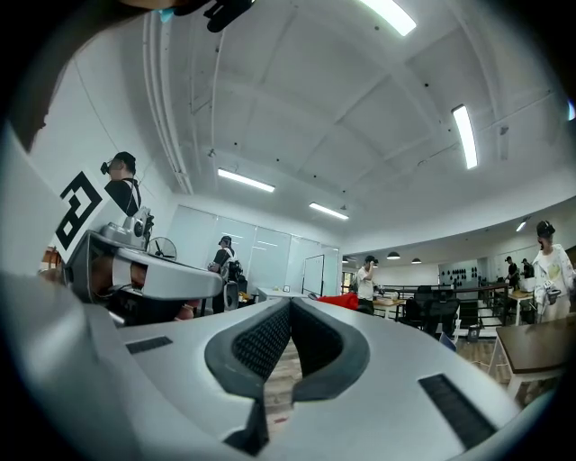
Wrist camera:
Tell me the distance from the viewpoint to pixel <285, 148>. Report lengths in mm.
Pixel <285, 148> sits about 2838 mm away.
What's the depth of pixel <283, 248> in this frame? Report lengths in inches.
The camera is 160.6 in from pixel <283, 248>.
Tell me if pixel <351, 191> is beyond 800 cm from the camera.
no
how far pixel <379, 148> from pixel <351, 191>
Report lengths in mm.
I get 1649 mm.
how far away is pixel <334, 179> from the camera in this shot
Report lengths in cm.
The camera is 357.5 cm from pixel <334, 179>.
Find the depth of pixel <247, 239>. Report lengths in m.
Roughly 3.679 m.
